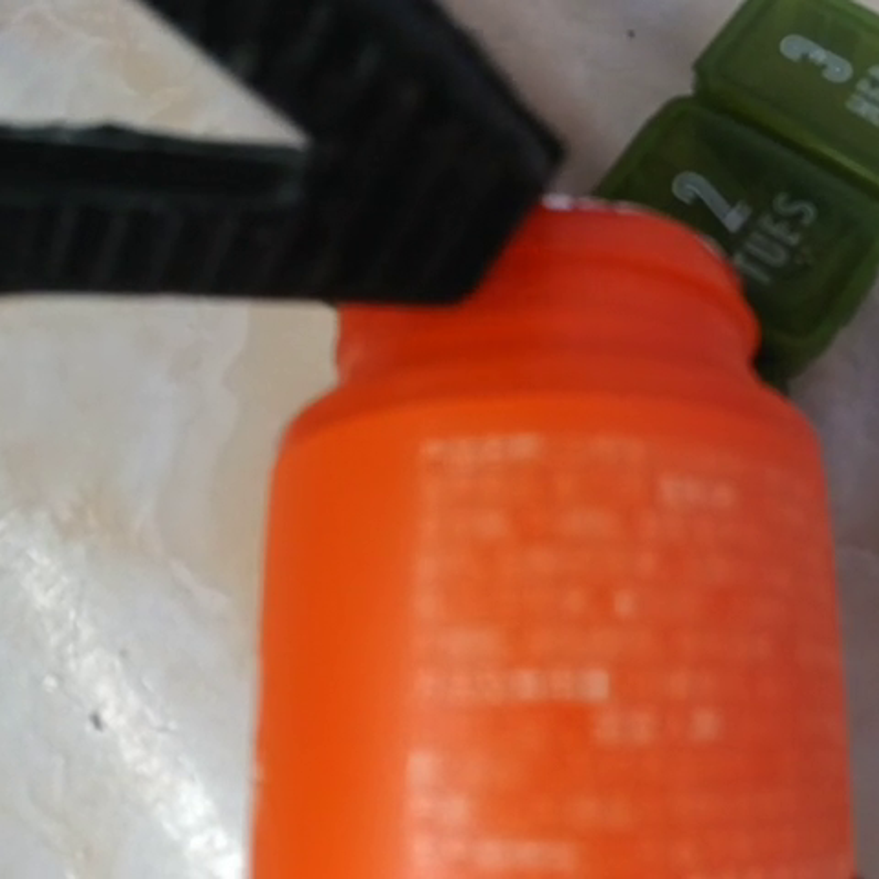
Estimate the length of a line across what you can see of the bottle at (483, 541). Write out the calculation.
Actual size ≈ 4.5 cm
Endpoints: (270, 541), (830, 541)
Size in the image = 830 − 270 = 560 px
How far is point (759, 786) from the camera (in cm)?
5.8
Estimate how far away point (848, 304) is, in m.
0.124
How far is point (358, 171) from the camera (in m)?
0.057
